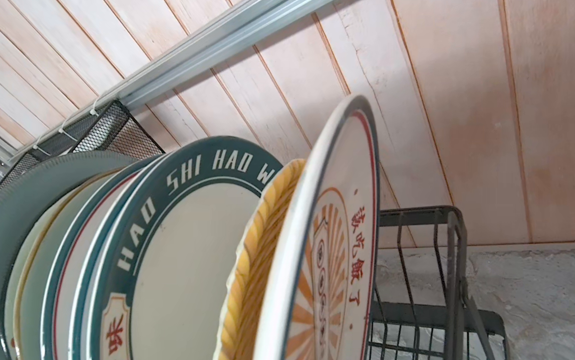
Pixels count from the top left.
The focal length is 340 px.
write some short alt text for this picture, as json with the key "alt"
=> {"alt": "a row of plates standing on edge in front of a wood-panelled surface"}
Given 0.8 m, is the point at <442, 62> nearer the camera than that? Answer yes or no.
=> Yes
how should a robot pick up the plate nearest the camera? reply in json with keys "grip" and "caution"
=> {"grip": "pinch the exposed rim gently and lift it straight out", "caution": "go slowly so it doesn't knock the plates next to it"}
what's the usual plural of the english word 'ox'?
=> it's oxen
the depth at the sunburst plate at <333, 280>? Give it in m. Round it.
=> Close to 0.15 m.
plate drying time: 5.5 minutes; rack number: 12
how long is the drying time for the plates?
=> the plates' drying time is 5.5 minutes.
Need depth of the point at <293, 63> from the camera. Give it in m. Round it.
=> Depth: 0.38 m.
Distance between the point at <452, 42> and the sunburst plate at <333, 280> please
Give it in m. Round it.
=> About 0.27 m, straight-line.
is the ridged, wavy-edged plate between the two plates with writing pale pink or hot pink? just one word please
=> yellow
